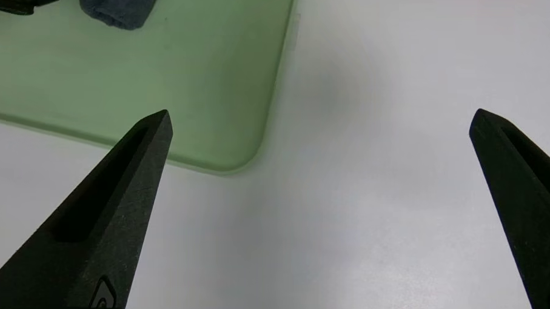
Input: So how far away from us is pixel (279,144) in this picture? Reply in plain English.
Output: Relative to the camera, pixel (279,144) sits at a depth of 31.4 cm.
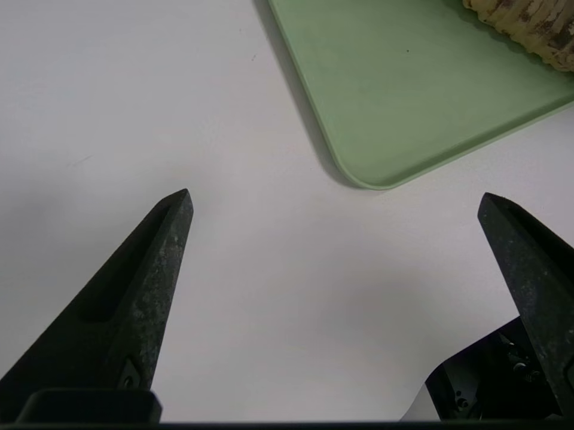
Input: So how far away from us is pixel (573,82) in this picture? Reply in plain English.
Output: Relative to the camera, pixel (573,82) sits at a depth of 30.8 cm.
